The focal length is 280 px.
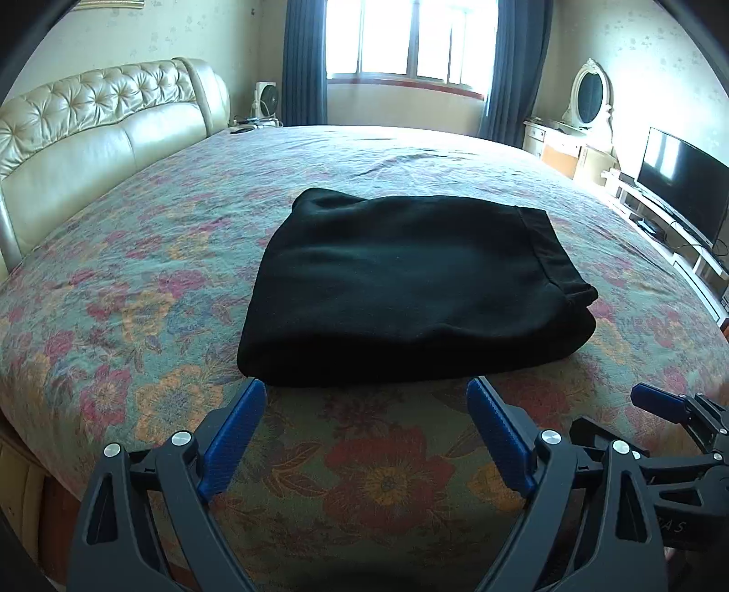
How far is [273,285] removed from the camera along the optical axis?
18.6 cm

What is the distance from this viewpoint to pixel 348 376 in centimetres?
17.2

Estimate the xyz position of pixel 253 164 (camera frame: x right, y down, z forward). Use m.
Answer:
(-0.304, -0.383, 0.649)

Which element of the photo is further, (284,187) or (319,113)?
(319,113)

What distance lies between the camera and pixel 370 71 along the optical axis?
7.566 ft

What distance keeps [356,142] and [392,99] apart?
2310 mm

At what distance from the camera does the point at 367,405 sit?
177mm

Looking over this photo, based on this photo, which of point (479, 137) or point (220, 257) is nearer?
point (220, 257)

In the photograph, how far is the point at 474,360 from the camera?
171 millimetres

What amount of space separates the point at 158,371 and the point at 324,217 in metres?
0.203

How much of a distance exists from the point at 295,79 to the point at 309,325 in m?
3.124

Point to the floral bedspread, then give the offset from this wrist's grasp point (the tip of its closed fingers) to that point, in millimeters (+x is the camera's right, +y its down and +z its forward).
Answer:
(387, 483), offset (13, 69, 9)

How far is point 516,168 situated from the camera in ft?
2.722

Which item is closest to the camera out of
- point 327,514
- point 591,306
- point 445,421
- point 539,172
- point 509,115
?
point 327,514

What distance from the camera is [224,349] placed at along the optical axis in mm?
203

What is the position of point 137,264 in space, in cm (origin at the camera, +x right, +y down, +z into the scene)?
(-31.9, -5.7, 29.4)

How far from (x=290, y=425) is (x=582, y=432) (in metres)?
0.167

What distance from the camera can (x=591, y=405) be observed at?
16.6 centimetres
